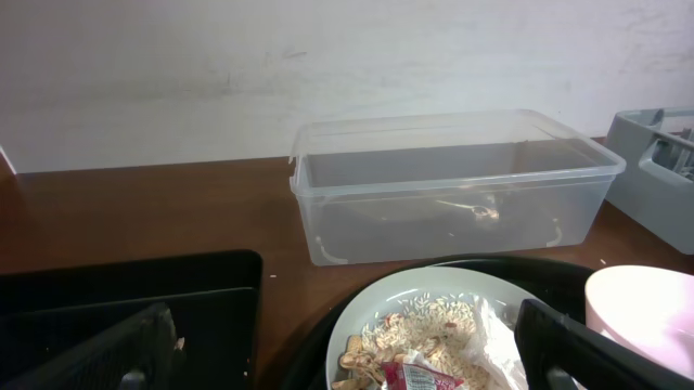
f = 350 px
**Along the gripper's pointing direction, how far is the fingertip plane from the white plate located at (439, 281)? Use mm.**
177 millimetres or so.

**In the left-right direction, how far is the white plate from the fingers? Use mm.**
About 81 millimetres to the right, I think.

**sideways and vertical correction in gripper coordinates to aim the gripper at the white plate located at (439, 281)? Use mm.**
It's 81 millimetres to the right and 133 millimetres down.

